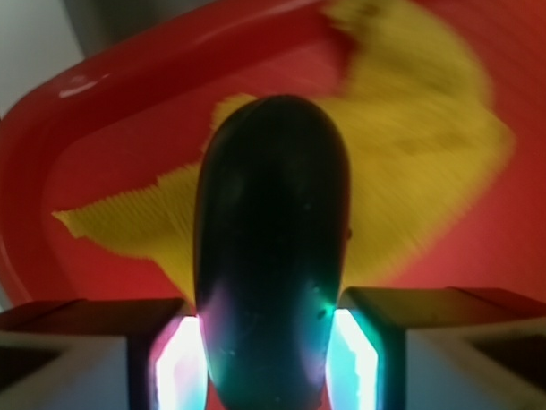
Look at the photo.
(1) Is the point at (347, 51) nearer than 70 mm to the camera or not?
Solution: No
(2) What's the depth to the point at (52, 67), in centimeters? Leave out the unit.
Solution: 10.2
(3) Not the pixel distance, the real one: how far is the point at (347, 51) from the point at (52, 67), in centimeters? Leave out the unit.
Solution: 11.0
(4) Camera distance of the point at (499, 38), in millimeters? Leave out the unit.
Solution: 104
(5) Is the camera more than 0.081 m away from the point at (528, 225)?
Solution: Yes
